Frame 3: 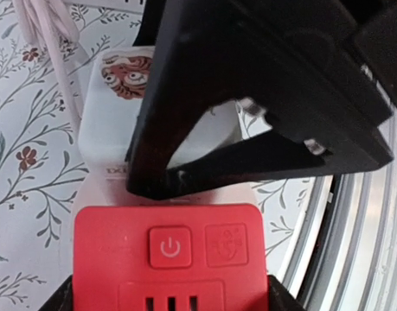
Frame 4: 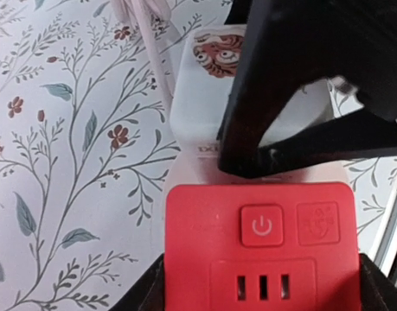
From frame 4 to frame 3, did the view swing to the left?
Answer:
no
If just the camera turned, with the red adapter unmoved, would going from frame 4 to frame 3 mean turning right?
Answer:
yes
